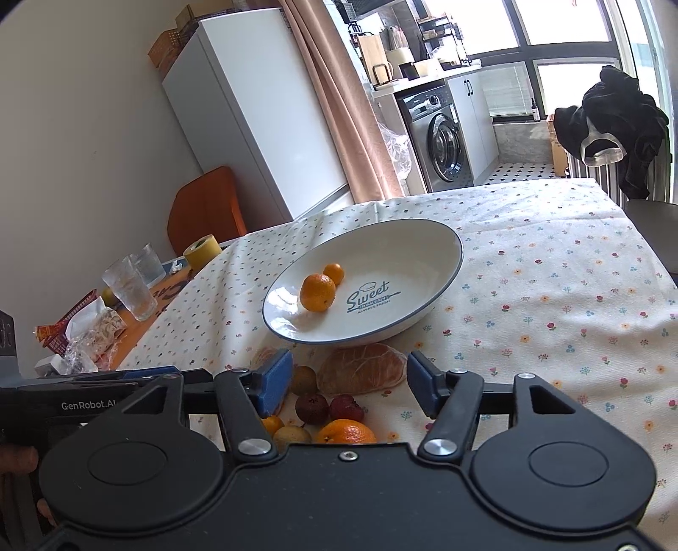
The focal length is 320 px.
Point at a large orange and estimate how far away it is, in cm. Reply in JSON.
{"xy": [342, 431], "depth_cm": 17.4}
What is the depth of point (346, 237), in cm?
39.4
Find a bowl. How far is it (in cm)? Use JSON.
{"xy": [398, 265], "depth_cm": 35.1}
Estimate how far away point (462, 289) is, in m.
0.290
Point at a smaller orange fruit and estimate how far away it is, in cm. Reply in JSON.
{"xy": [318, 289], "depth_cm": 31.4}
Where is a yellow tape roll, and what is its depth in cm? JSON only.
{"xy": [206, 249], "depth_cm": 61.5}
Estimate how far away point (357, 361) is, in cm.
24.2
